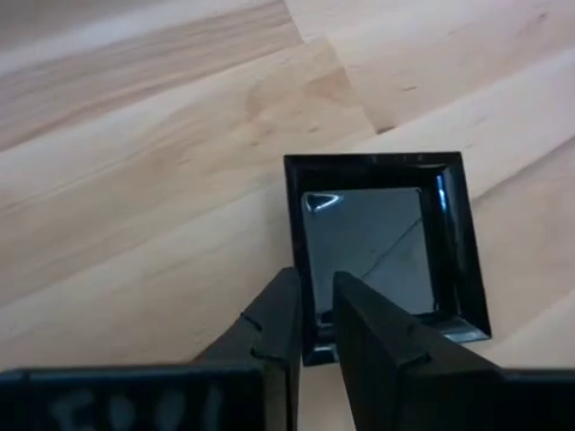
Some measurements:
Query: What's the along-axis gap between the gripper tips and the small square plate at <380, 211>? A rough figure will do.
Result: approx. 1 inch
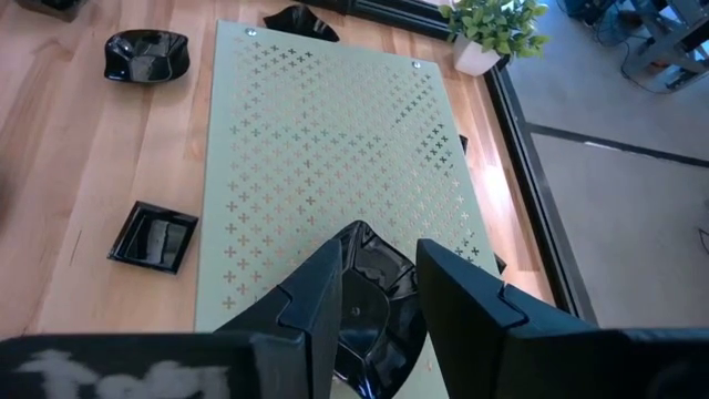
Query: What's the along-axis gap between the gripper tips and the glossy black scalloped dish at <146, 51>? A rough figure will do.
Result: approx. 14 inches
